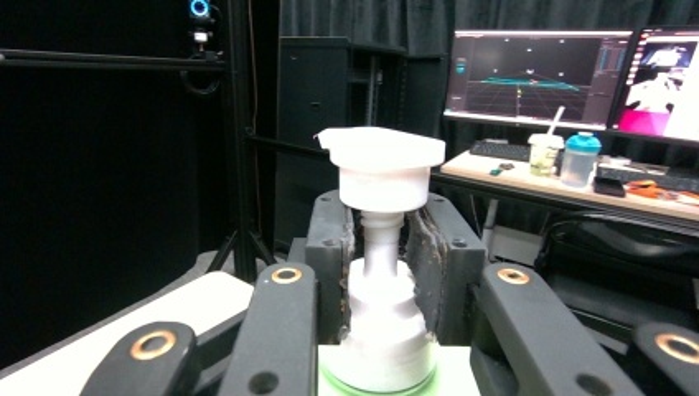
nearest to cam (the point at (x=647, y=182)|the keyboard @ (x=501, y=149))	point at (x=647, y=182)
the point at (x=661, y=207) depth value (cm)	92.5
the point at (x=60, y=235) depth (cm)	116.9
measured distance the keyboard @ (x=501, y=149) to the point at (x=434, y=63) (cm)	55.0
